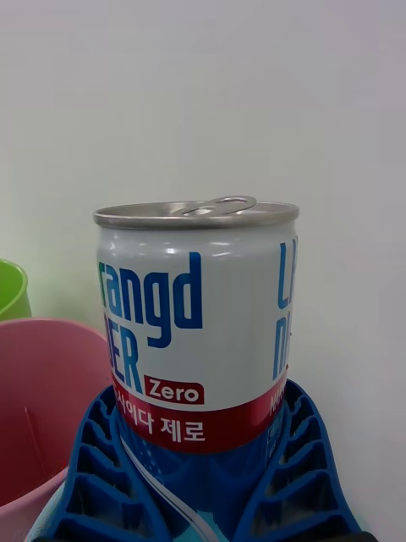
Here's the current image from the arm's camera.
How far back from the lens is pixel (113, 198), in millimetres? 339 mm
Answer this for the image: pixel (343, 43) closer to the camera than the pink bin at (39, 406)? yes
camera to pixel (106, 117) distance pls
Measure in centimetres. 31.1 cm
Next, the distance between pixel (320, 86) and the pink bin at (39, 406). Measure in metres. 0.370 m
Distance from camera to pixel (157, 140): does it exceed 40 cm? no
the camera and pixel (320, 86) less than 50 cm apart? yes
